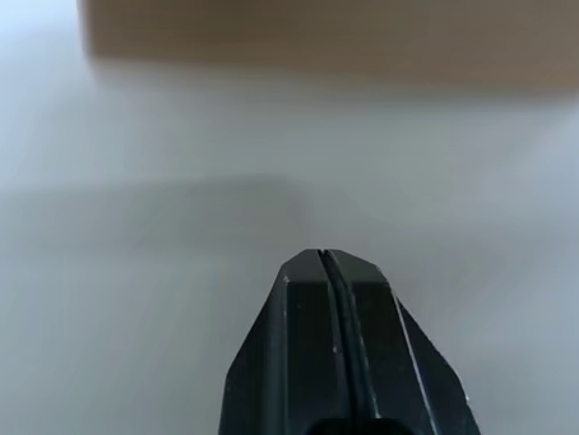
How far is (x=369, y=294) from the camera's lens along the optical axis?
70 millimetres

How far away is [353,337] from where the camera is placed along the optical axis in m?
0.06

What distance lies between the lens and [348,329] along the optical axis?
0.214ft

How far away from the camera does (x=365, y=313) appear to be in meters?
0.07
